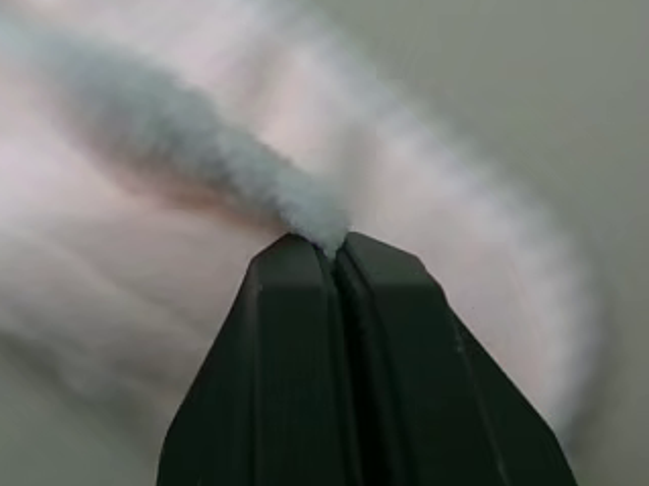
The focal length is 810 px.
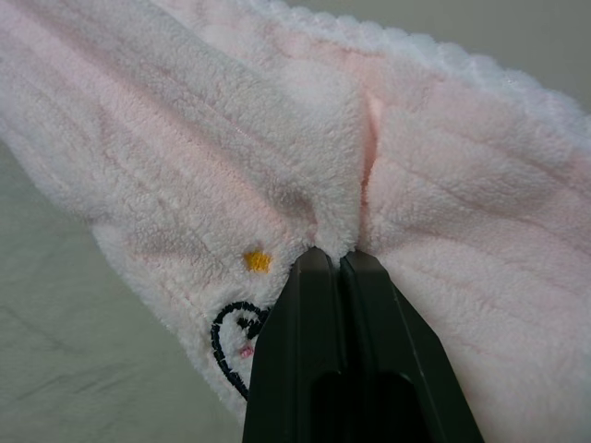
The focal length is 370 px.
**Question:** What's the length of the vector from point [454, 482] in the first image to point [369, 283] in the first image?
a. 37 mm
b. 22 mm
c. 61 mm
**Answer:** b

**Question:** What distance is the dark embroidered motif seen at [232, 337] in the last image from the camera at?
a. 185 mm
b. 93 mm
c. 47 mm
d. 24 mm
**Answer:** b

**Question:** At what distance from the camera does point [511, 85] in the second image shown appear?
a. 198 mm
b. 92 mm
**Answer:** b

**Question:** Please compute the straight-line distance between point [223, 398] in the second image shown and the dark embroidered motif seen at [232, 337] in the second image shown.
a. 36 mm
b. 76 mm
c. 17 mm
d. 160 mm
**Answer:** c

